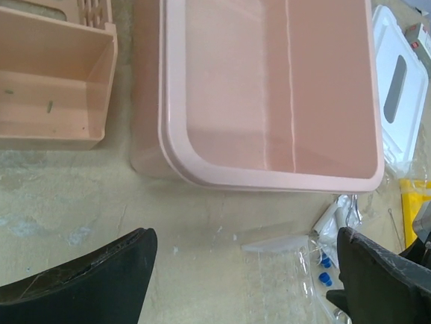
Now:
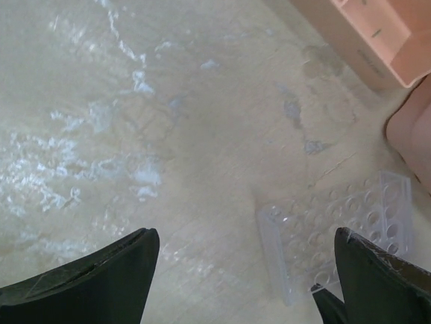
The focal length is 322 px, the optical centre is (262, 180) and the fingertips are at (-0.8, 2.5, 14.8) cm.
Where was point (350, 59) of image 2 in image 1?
[40, 148]
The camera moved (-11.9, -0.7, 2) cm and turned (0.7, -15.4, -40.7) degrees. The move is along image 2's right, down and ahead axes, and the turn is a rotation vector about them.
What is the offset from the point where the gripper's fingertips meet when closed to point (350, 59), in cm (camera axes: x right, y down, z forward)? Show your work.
In image 1: (40, 148)
Lens distortion: small
Without the rotation = (40, 148) rotated by (-0.7, 15.4, 40.7) degrees = (206, 61)
Disparity in x = 206 - 350 = -144 px
Pixels from centre = 206 - 262 = -56 px
Depth = (focal length · move right - pixels from centre · move ahead) / disparity = (322 · (-11.9) - (-56) · 2) / (-144) = (-3831.8 - (-112)) / (-144) = -3719.8 / (-144) = 25.8 cm
Right of the camera ≈ 7.2 cm
Down from the camera ≈ -9.8 cm
From the fingertips = (right, down, depth) - fingertips = (7.2, -9.8, 25.8) - (-0.8, 2.5, 14.8) = (8.0, -12.3, 11.0) cm
Between the fingers? no
